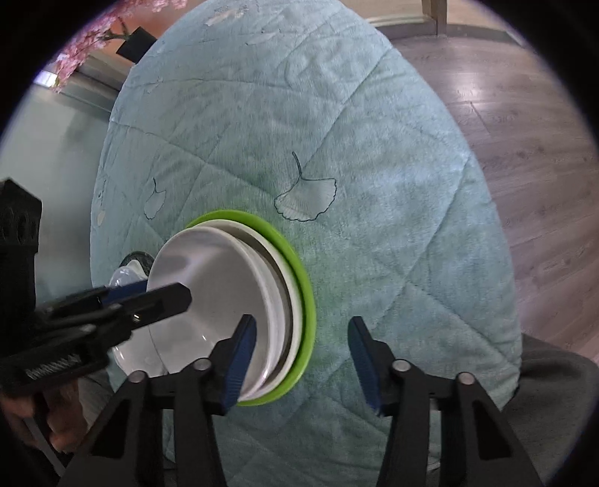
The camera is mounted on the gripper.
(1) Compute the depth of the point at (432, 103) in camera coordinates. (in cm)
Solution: 13.1 centimetres
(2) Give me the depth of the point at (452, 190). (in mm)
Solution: 126 millimetres
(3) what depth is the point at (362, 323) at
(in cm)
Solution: 10.7 centimetres
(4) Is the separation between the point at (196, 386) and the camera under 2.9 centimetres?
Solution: No
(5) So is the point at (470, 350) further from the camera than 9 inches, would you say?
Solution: No
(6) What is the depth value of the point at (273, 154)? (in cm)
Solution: 17.9 centimetres
